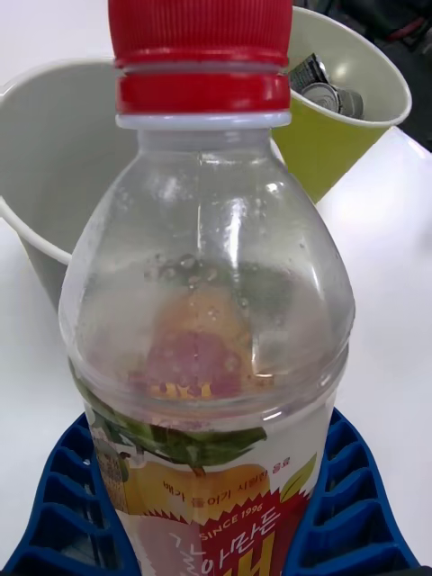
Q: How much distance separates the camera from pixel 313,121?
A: 347 millimetres.
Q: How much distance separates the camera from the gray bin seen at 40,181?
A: 289 millimetres.
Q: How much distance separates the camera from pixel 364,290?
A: 545 millimetres.
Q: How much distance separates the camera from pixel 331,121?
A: 341 millimetres.
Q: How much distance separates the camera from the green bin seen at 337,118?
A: 338 millimetres.
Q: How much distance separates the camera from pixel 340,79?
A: 467 millimetres.
